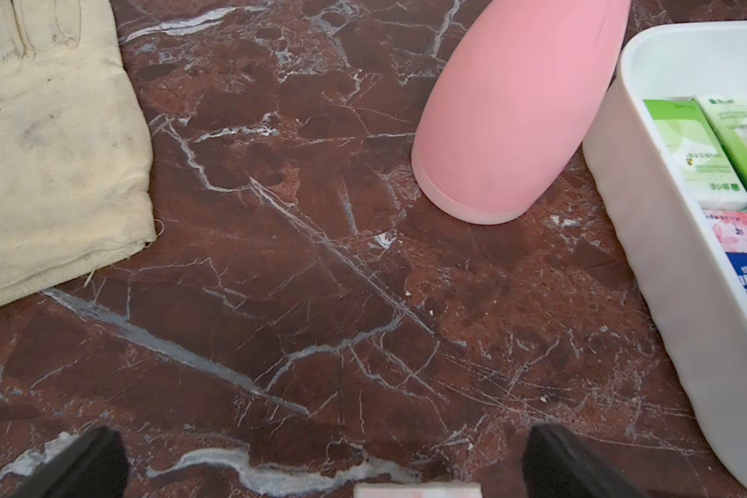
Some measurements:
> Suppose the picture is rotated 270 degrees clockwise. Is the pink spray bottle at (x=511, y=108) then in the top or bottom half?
Top
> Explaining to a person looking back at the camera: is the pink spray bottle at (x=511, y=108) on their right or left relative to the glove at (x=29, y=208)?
Left
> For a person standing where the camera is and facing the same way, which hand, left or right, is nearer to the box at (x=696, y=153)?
Right
